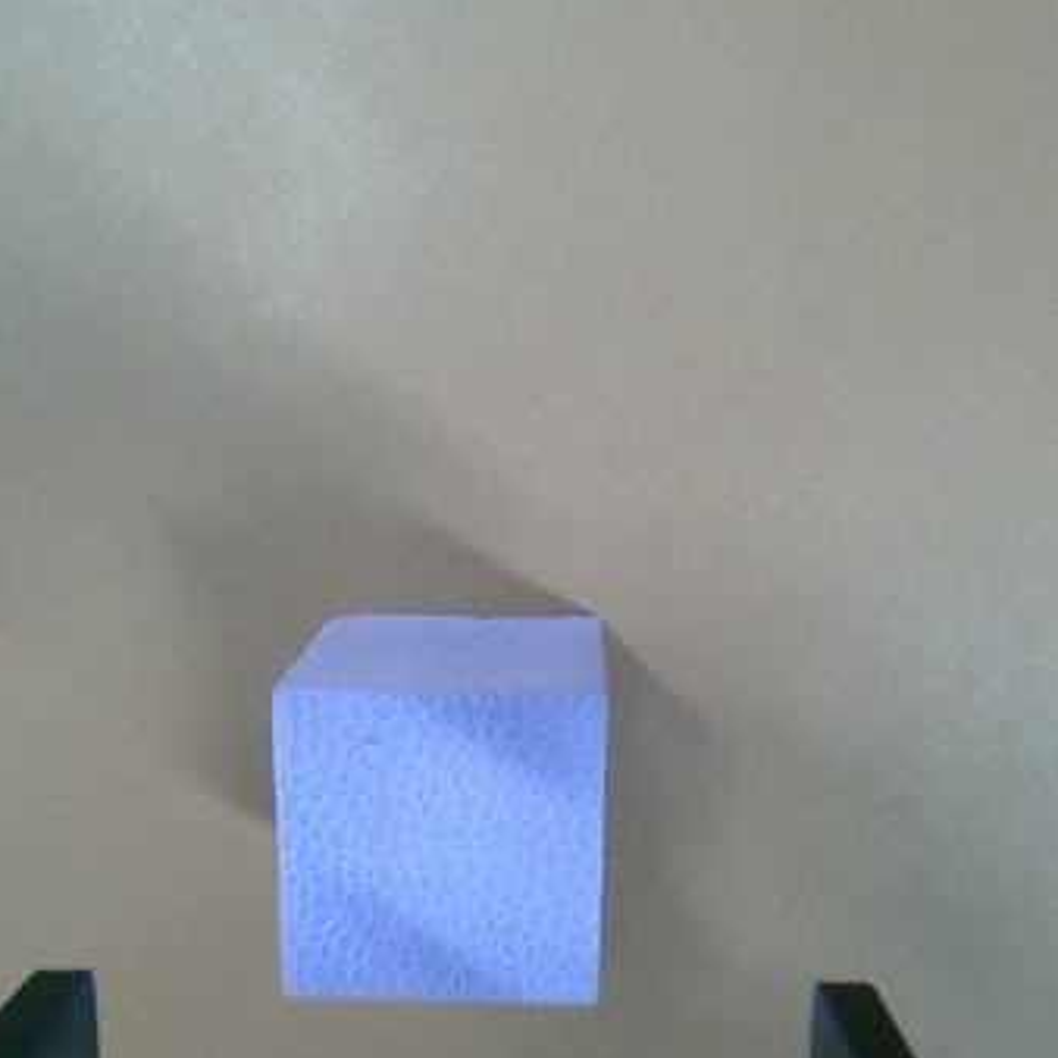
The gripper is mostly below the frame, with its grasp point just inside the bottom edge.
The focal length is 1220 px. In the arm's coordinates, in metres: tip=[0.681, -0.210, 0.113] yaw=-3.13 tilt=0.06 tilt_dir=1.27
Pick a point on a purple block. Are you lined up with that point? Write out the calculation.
Purple block: at (442, 812)
Going straight down, the gripper lands at: (480, 886)
Error right in the picture ≈ -0.007 m
Error up in the picture ≈ 0.014 m
Picture right, in the arm's axes = (cos(yaw), sin(yaw)) = (cos(-3.13), sin(-3.13)) = (-1.000, -0.012)
Picture up, in the arm's axes = (-sin(yaw), cos(yaw)) = (0.012, -1.000)
Move = error right * picture right + error up * picture up = -0.007 * (-1.000, -0.012) + 0.014 * (0.012, -1.000) = (0.007, -0.014) m
New position = tip + move = (0.681, -0.210) + (0.007, -0.014) = (0.688, -0.224) m
Length of the move = sqrt(0.007^2 + (-0.014)^2) = 0.016 m
Lined up (within 0.02 m)? 0.016 < 0.02, so yes
